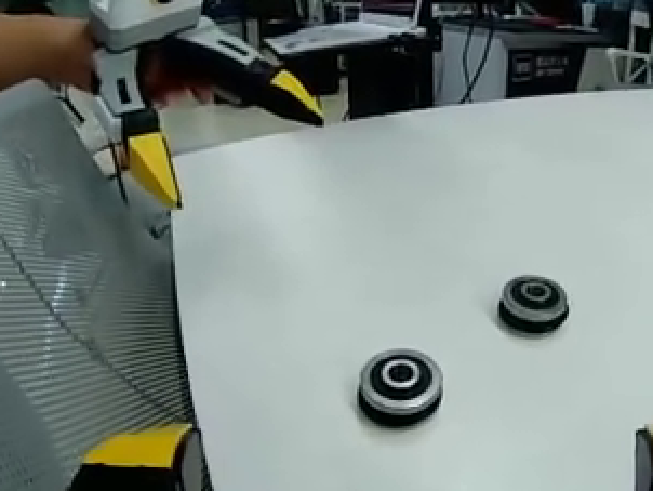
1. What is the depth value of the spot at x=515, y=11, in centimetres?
252.8 centimetres
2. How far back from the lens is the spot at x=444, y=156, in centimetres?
51.5 centimetres
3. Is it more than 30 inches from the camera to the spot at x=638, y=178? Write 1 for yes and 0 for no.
0
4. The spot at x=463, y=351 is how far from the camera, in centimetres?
25.5 centimetres
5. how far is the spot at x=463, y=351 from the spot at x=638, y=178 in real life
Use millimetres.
352 millimetres
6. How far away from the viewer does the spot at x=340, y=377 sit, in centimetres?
25.1 centimetres
